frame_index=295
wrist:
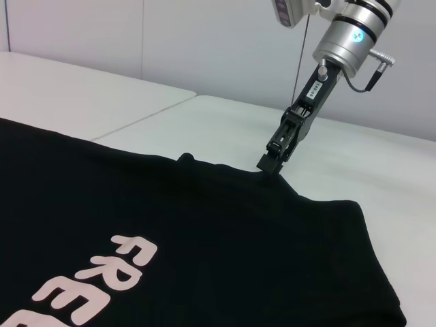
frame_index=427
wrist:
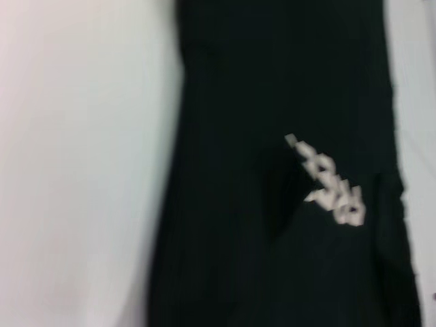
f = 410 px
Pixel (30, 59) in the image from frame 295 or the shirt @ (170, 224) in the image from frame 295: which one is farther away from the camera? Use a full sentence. Of the pair pixel (30, 59) in the image from frame 295 and the shirt @ (170, 224) in the image from frame 295, the one farther out is pixel (30, 59) in the image from frame 295.
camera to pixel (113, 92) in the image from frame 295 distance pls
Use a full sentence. Pixel (113, 92) in the image from frame 295 sits 81.9 centimetres from the camera.
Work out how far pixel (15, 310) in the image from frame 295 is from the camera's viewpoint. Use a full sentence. Pixel (15, 310) in the image from frame 295 appears at a camera distance of 29.5 centimetres.
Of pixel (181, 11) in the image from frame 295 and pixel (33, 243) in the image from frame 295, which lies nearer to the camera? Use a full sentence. Of pixel (33, 243) in the image from frame 295 and pixel (181, 11) in the image from frame 295, the one nearer the lens is pixel (33, 243) in the image from frame 295.
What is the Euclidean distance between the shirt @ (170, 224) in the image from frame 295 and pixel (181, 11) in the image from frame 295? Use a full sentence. The real-world distance between the shirt @ (170, 224) in the image from frame 295 and pixel (181, 11) in the image from frame 295 is approximately 57.1 centimetres.
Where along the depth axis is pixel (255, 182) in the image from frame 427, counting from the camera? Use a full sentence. The estimated depth of pixel (255, 182) in the image from frame 427 from the camera is 31.6 centimetres.
